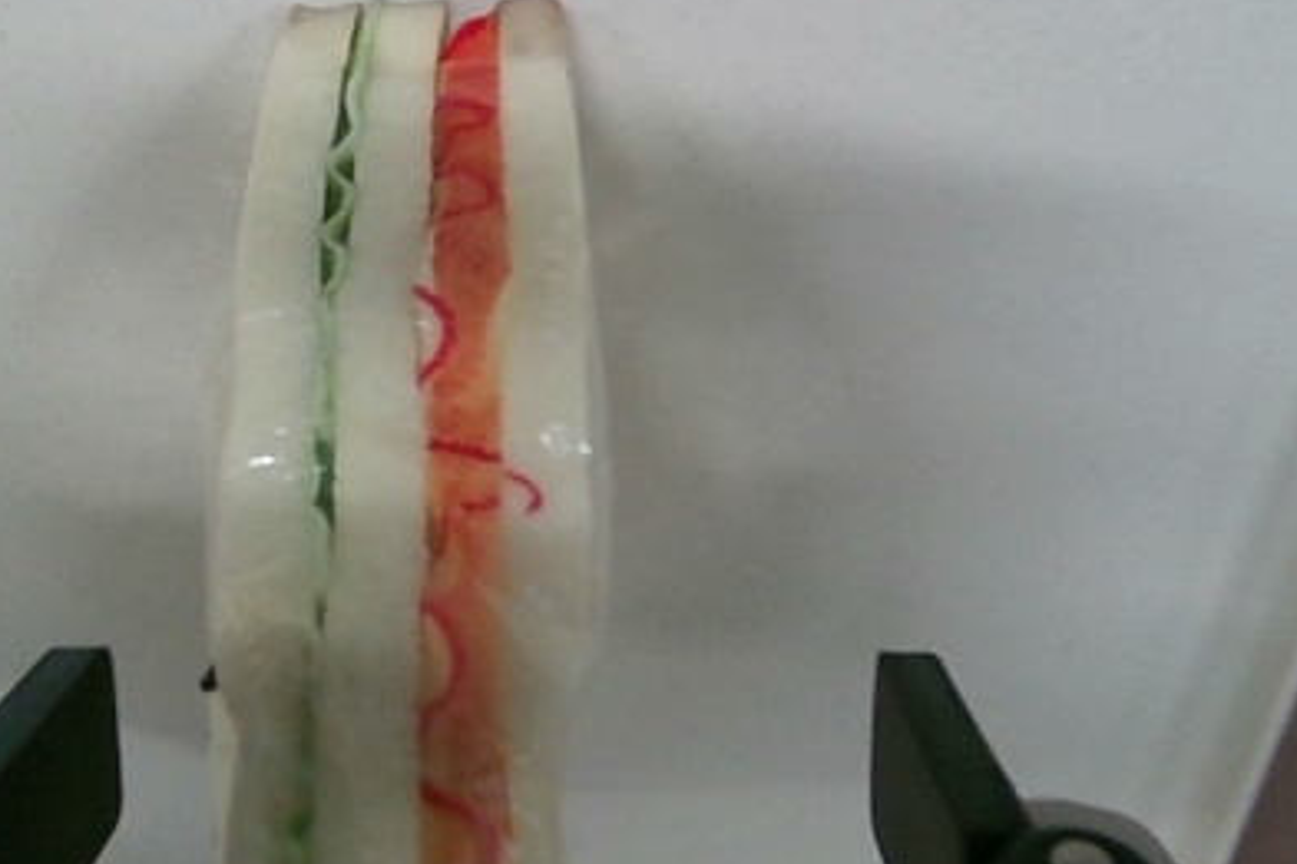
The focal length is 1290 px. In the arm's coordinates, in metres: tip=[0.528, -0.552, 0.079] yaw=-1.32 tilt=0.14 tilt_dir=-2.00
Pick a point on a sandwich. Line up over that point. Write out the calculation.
Sandwich: at (405, 508)
Spot straight below the gripper: (506, 670)
Offset right in the image ≈ -0.012 m
Offset up in the image ≈ 0.026 m
Image right, in the arm's axes = (cos(yaw), sin(yaw)) = (cos(-1.32), sin(-1.32)) = (0.248, -0.969)
Image up, in the arm's axes = (-sin(yaw), cos(yaw)) = (0.969, 0.248)
Move = offset right × image right + offset up × image up = -0.012 × (0.248, -0.969) + 0.026 × (0.969, 0.248) = (0.022, 0.018) m
Goal = tip + move = (0.528, -0.552) + (0.022, 0.018) = (0.550, -0.534) m
Length of the move = √(0.022² + 0.018²) = 0.028 m
Lined up before the move (within 0.02 m)? 0.028 ≥ 0.02, so no
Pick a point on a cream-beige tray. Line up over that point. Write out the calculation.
Cream-beige tray: at (1024, 110)
Spot straight below the gripper: (506, 670)
Offset right in the image ≈ 0.097 m
Offset up in the image ≈ 0.060 m
Image right, in the arm's axes = (cos(yaw), sin(yaw)) = (cos(-1.32), sin(-1.32)) = (0.248, -0.969)
Image up, in the arm's axes = (-sin(yaw), cos(yaw)) = (0.969, 0.248)
Move = offset right × image right + offset up × image up = 0.097 × (0.248, -0.969) + 0.060 × (0.969, 0.248) = (0.082, -0.079) m
Goal = tip + move = (0.528, -0.552) + (0.082, -0.079) = (0.610, -0.631) m
Length of the move = √(0.082² + (-0.079)²) = 0.114 m
Lined up before the move (within 0.02 m)? 0.114 ≥ 0.02, so no
